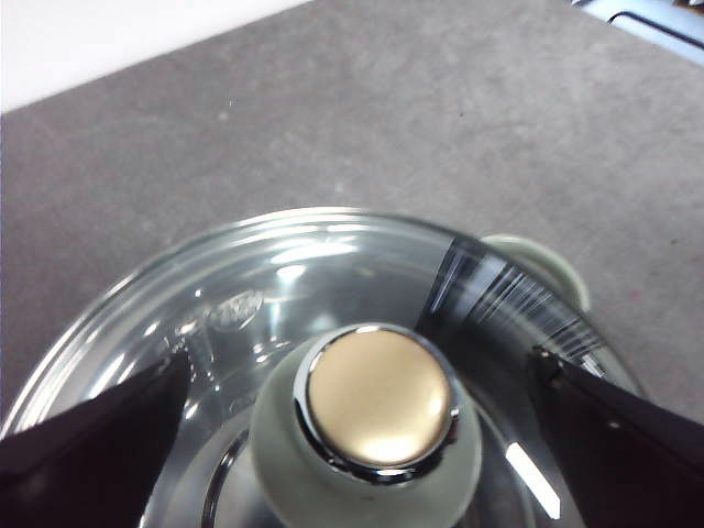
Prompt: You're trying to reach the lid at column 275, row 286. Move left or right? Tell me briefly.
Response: That's left.

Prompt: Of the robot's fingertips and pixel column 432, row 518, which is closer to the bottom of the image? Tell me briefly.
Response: Pixel column 432, row 518 is closer to the bottom edge than the robot's fingertips.

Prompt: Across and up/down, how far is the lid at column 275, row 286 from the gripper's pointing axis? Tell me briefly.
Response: It's 4.1 centimetres left and 2.3 centimetres down.

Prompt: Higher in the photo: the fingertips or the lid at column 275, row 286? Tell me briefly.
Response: The lid at column 275, row 286 is higher in the photo.

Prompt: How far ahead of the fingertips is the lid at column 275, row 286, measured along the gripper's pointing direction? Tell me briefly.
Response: The lid at column 275, row 286 is 10.8 centimetres ahead.

